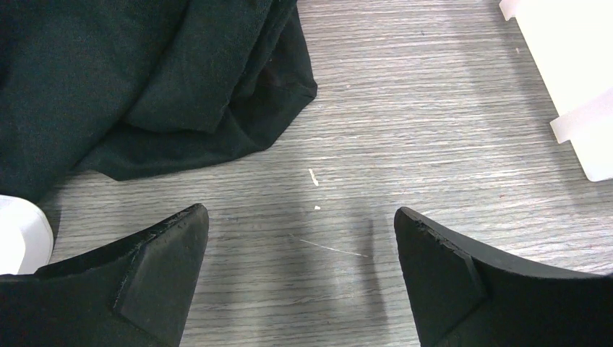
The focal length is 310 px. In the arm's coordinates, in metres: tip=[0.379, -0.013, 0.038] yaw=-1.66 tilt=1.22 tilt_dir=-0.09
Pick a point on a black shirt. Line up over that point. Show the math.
Black shirt: pixel (109, 80)
Where the gripper would land: (301, 222)
Offset right in the picture ≈ -0.084 m
Offset up in the picture ≈ 0.052 m
Picture right, in the arm's axes = (cos(yaw), sin(yaw)) = (cos(-1.66), sin(-1.66)) = (-0.089, -0.996)
Picture up, in the arm's axes = (-sin(yaw), cos(yaw)) = (0.996, -0.089)
Move = offset right * picture right + offset up * picture up = -0.084 * (-0.089, -0.996) + 0.052 * (0.996, -0.089) = (0.059, 0.079) m
Target = tip + move = (0.379, -0.013) + (0.059, 0.079) = (0.438, 0.066) m
Distance to move = sqrt(0.059^2 + 0.079^2) = 0.099 m
Lined up before moving (within 0.02 m)? 0.099 >= 0.02, so no
